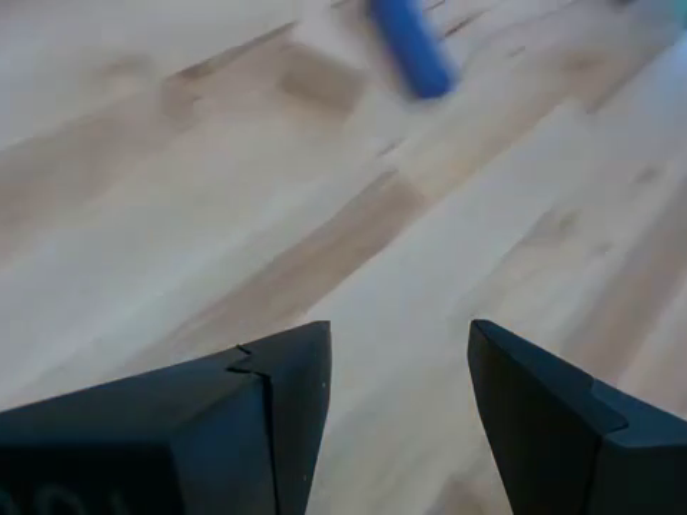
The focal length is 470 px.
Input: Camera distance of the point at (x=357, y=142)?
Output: Approximately 24.4 cm.
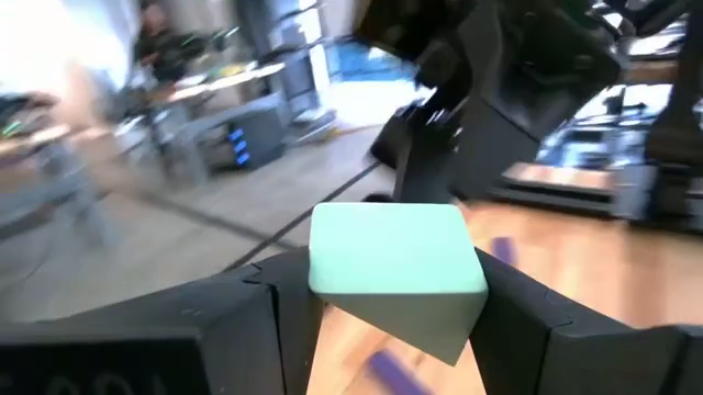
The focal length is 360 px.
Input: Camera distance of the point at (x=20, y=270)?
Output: Approximately 253.3 cm.
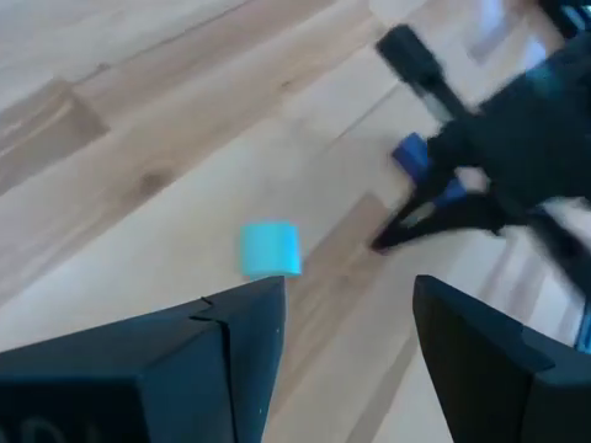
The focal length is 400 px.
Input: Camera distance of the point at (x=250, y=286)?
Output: Approximately 10.0 cm.
